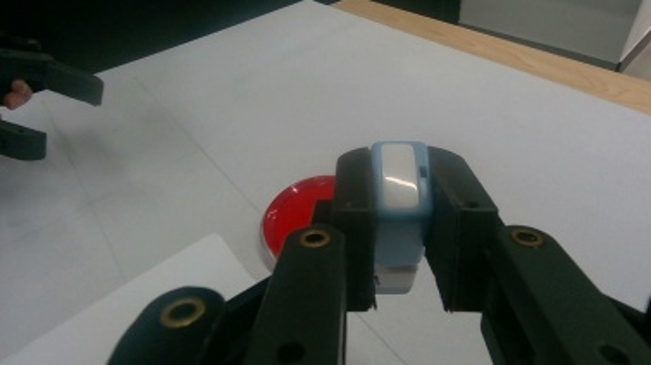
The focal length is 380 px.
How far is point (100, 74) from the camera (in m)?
0.455
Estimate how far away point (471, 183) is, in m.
0.085
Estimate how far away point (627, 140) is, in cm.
29.9
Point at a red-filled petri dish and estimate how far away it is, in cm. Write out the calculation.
Pixel: (288, 216)
Endpoints: (264, 239), (327, 176)
Size in pixels = sqrt((327 - 264)^2 + (239 - 176)^2) = 89 px
Actual size: about 6.3 cm
Distance from the camera = focal length * actual size / size in pixels = 380 * 6.3 / 89 = 26.9 cm
